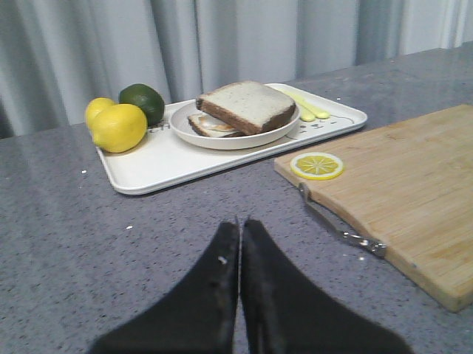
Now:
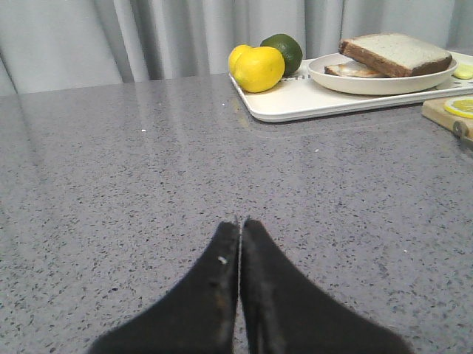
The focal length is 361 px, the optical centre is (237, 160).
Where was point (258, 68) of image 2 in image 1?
[118, 130]
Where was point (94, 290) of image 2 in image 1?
out of view
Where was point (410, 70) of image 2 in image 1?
[260, 127]
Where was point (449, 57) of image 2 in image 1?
[293, 105]
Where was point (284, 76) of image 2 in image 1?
[149, 127]
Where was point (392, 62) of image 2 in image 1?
[244, 120]
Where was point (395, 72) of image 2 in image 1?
[248, 129]
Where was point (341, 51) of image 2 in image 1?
[199, 107]
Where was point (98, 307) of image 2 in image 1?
out of view
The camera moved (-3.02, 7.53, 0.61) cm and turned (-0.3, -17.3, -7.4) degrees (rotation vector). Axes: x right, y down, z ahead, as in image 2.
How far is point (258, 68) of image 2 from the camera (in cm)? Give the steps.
Same point in image 1: (118, 130)
Lens distortion: small
Corrected for the turn = (118, 130) rotated by (0.3, 17.3, 7.4) degrees = (235, 122)
Disparity in y = 122 − 68 = 54 px
Pixels from centre = 122 − 160 = -38 px
Depth = (focal length × move down − pixels from centre × move ahead) / disparity = (361 × 7.53 − (-38) × 0.61) / 54 = (2718.33 − (-23.18)) / 54 = 2741.51 / 54 = 50.8 cm
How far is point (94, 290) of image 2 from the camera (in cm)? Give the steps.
Same point in image 1: out of view, so can't triangulate
Estimated depth ≈ 20.7 cm
